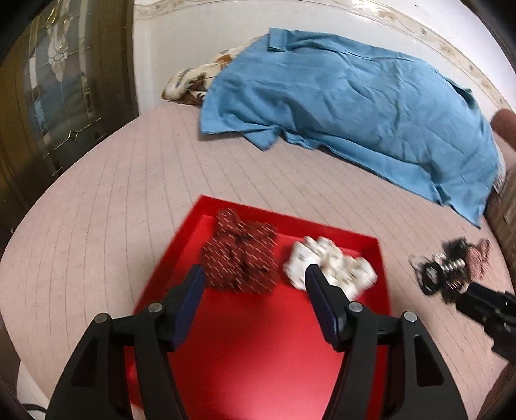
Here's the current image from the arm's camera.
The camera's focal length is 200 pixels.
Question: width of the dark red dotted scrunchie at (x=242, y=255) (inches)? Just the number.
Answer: 2.9

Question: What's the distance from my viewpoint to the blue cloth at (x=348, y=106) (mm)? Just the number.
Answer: 376

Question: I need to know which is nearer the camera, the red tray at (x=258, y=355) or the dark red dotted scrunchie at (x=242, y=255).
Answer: red tray

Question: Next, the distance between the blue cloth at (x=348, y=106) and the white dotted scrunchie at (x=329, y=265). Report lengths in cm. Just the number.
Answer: 38.5

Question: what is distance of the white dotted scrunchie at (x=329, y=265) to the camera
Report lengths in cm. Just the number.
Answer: 19.3

